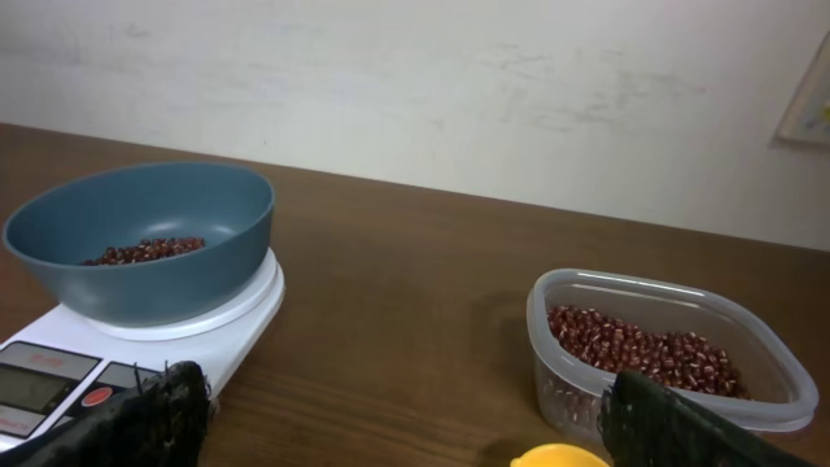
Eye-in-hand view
<question>Which is closer to the manipulator's fingertips, the scale seen at x=70, y=357 or the bowl seen at x=177, y=200? Return JSON.</question>
<answer>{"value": "scale"}</answer>
